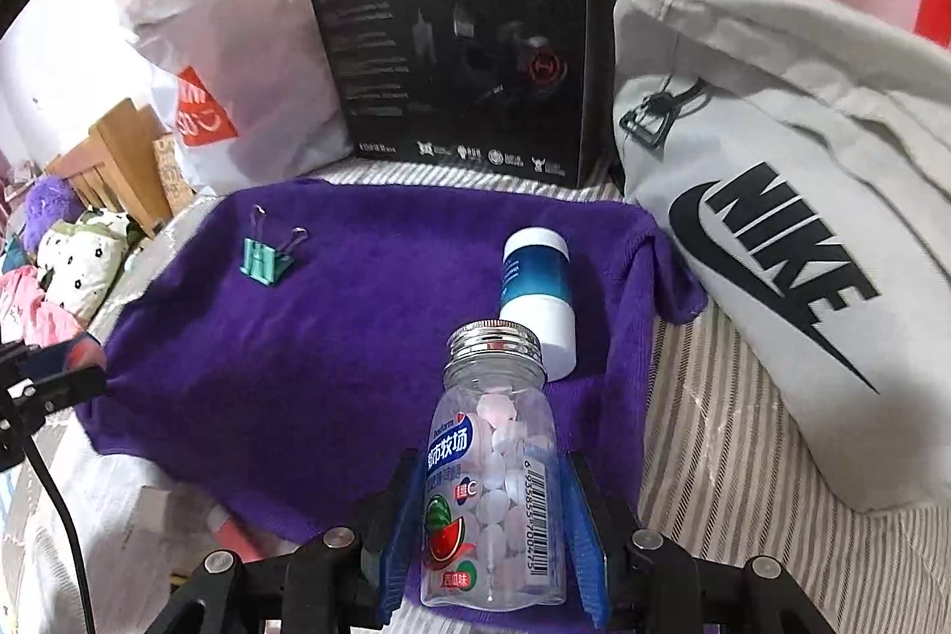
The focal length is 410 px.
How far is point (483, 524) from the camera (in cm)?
9.1
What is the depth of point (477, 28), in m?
0.20
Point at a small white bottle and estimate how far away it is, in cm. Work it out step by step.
Position in the image: (535, 297)
Edges: (501, 308), (571, 301)
Apparent span = √((571 − 501)² + (308 − 301)²) = 70 px
Actual span ≈ 3.3 cm
Depth = focal length × actual span ÷ apparent span = 410 × 3.3 ÷ 70 = 19.3 cm
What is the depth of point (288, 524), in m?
0.14
